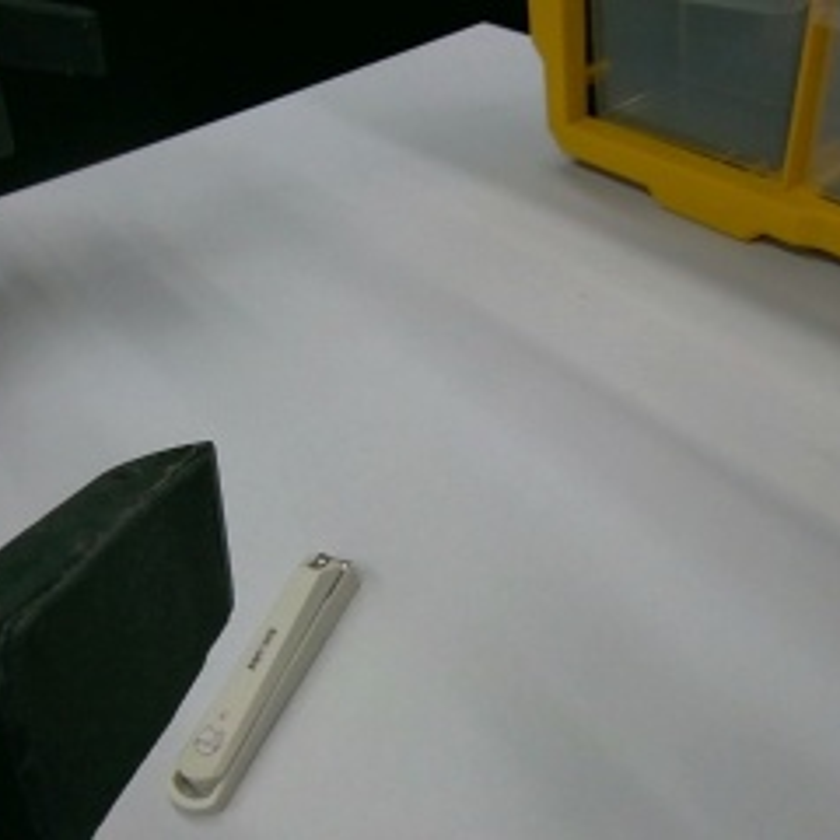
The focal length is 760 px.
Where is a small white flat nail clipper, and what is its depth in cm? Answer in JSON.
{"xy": [264, 680], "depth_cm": 19.0}
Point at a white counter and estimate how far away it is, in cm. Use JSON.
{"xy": [621, 456], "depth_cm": 24.7}
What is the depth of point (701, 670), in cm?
19.2
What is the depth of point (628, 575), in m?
0.214
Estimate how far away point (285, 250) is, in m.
0.363
